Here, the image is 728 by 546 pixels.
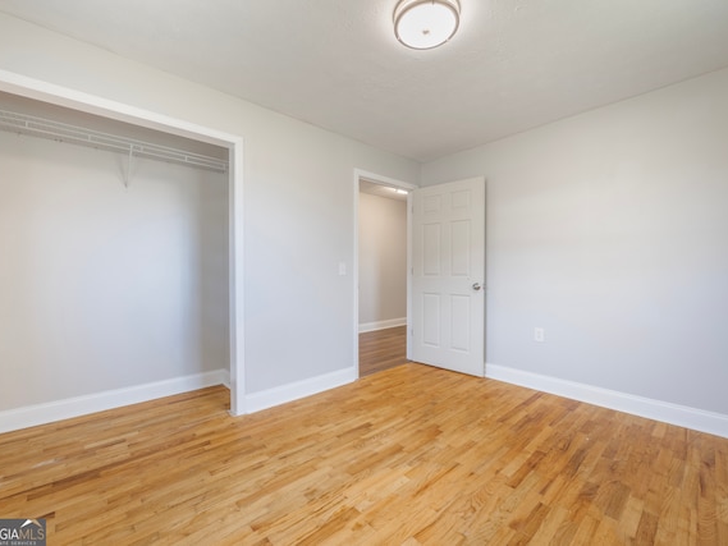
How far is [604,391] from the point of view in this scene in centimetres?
252

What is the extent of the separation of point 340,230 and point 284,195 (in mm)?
665

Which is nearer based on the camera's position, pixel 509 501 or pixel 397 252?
pixel 509 501

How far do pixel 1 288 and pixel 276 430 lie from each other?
2.20 m

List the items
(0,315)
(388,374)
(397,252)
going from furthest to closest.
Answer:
(397,252), (388,374), (0,315)

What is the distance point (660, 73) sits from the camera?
209 centimetres

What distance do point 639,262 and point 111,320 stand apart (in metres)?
4.32

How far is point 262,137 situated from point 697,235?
337 cm

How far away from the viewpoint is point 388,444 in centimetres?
205

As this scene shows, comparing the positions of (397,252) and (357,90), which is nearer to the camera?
(357,90)

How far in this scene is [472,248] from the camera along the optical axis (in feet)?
10.8

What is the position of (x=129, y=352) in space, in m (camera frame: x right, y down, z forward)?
(-2.01, 0.69, 2.75)

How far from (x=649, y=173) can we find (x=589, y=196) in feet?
1.33

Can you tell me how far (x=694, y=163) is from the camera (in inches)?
84.6

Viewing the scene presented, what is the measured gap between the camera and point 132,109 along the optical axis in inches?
80.2

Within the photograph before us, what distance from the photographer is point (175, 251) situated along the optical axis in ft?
9.81

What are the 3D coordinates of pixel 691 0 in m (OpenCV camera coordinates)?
(1.65, -1.37, 1.51)

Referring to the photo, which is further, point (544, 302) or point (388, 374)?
point (388, 374)

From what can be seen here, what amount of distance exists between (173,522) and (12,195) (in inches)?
99.9

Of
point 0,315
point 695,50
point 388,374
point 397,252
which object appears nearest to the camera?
point 695,50

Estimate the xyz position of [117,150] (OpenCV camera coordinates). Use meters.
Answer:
(-2.06, -1.03, 2.67)

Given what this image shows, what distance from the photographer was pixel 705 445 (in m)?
1.94

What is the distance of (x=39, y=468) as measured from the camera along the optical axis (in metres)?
1.85
